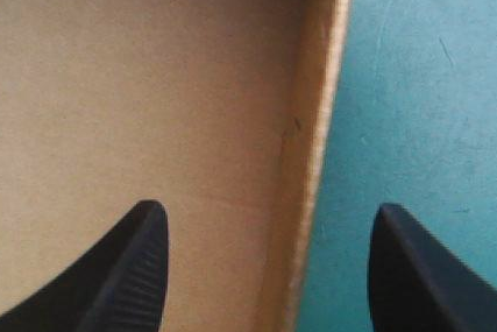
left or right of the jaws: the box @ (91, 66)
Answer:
left
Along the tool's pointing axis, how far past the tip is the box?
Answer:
4.8 inches
